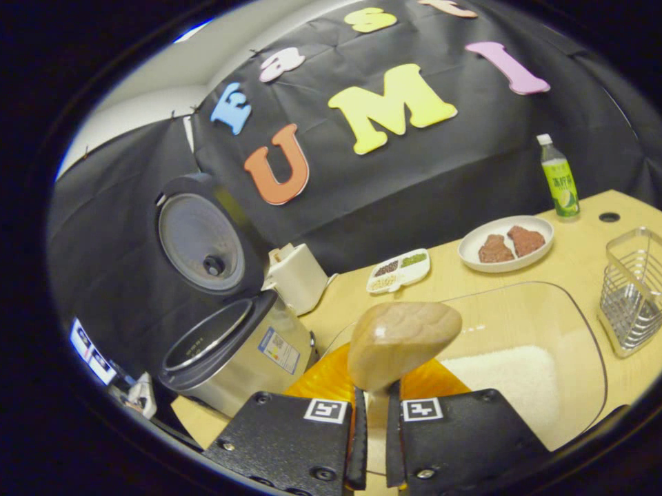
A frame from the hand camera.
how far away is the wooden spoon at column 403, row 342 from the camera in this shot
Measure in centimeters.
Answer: 6.7
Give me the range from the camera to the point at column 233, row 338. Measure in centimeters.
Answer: 22.3
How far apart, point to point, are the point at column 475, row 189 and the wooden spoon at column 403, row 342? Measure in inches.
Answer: 24.6
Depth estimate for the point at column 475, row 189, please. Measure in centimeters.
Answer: 50.7
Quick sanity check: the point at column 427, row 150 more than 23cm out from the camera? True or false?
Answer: true
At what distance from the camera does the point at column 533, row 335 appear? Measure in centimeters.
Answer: 15.6
